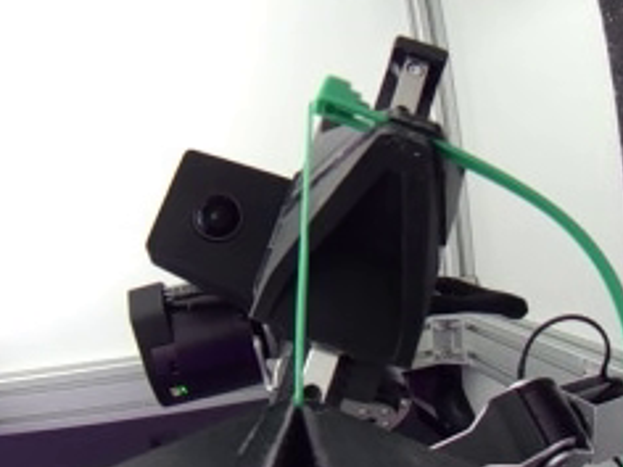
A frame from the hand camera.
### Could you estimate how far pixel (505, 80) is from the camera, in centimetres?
69.2 centimetres from the camera.

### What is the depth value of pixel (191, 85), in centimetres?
Estimated at 78.4 centimetres.

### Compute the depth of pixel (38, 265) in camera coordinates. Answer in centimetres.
About 74.7 centimetres.

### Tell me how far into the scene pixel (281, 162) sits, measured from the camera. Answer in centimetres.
I'd estimate 81.7 centimetres.

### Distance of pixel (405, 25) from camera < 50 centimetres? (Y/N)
N

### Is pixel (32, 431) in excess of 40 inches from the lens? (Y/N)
N

